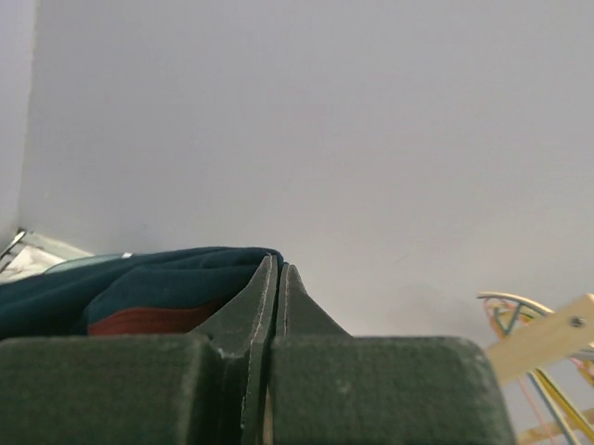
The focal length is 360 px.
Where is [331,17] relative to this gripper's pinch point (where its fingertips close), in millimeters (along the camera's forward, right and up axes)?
(304, 47, 283)

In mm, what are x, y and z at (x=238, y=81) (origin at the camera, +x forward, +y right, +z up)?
(506, -85, 204)

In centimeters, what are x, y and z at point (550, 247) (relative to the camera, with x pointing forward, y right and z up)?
(65.3, 45.7, -3.8)

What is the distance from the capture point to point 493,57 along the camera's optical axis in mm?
468

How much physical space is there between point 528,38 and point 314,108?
28.5cm

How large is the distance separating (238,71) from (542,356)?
46.7cm

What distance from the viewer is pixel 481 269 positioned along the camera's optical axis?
69.7 centimetres

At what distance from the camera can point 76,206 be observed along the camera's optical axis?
0.66m

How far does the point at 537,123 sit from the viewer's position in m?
0.52

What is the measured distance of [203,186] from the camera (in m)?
0.62

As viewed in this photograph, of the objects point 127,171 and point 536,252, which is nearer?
point 127,171

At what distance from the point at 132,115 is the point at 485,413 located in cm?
60.6

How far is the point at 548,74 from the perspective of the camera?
47.6 cm

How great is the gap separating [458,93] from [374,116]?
0.386 ft

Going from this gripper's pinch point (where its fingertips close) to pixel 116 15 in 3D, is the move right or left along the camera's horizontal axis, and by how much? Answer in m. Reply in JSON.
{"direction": "left", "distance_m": 0.230}

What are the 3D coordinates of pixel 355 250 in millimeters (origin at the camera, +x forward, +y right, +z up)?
(688, 105, -45)

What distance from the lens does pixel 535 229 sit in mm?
630

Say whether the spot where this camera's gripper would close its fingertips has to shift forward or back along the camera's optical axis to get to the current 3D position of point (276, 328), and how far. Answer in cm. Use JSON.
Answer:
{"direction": "back", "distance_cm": 6.4}

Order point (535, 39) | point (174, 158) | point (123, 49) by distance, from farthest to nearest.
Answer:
point (174, 158) → point (123, 49) → point (535, 39)

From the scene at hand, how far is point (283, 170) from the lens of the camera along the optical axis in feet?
1.93

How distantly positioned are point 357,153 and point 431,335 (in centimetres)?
50.4

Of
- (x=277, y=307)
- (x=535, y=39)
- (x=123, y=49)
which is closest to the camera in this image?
(x=277, y=307)

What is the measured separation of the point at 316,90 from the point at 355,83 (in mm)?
54

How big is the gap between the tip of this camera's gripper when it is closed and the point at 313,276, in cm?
59.6

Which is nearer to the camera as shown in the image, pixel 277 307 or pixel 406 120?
pixel 277 307

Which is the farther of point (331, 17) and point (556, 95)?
point (556, 95)

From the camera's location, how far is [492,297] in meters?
0.64
